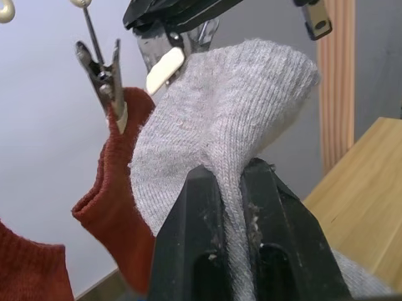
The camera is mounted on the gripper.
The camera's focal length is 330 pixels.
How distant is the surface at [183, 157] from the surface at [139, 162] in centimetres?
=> ~2.2 centimeters
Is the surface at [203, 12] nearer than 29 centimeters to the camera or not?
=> yes
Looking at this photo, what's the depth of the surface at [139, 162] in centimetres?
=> ~12.9 centimeters
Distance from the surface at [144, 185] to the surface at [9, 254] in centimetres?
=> ~11.0 centimeters
